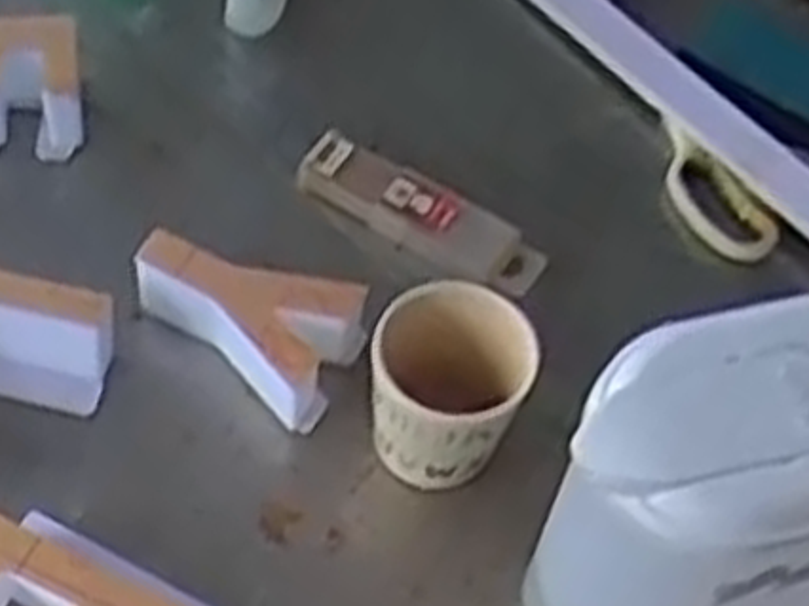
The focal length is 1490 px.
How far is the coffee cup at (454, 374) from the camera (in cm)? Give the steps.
Edge pixels: (451, 280), (451, 491)
Real size ≈ 10.1 cm
Size in pixels = 491 − 280 = 211 px
Distance = focal length × real size / size in pixels = 1490 × 10.1 / 211 = 71.3 cm
